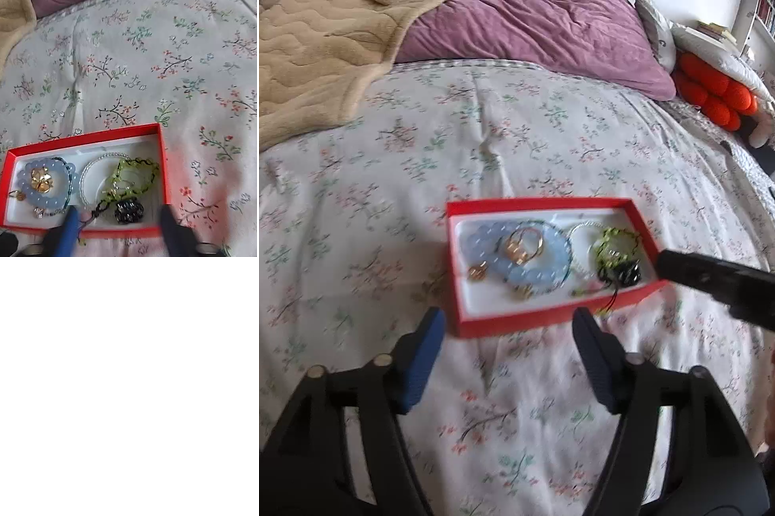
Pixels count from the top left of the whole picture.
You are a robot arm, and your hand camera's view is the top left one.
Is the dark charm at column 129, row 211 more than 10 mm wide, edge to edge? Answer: yes
